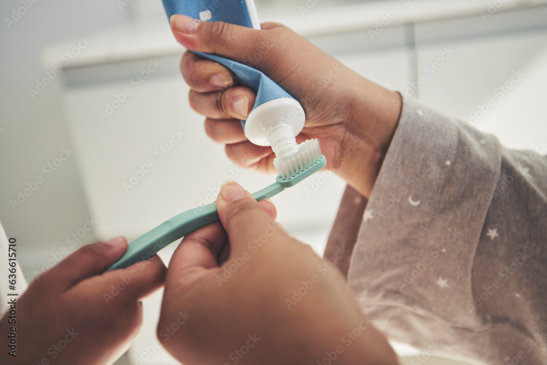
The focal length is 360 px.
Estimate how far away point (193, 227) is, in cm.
18.2
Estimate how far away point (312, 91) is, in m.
0.246
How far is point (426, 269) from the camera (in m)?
0.236
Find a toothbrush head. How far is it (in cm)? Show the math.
Pixel: (300, 163)
Opposite edges: (277, 180), (320, 149)
Size in the image = sqrt((320 - 277)^2 + (180 - 149)^2) = 53 px
Real size ≈ 3.1 cm
Depth = focal length * real size / size in the image = 360 * 3.1 / 53 = 21.1 cm
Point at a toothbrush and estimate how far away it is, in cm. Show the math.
Pixel: (209, 212)
Opposite edges: (108, 269), (323, 156)
Size in the image = sqrt((323 - 108)^2 + (269 - 156)^2) = 243 px
Real size ≈ 12.3 cm
Depth = focal length * real size / size in the image = 360 * 12.3 / 243 = 18.2 cm
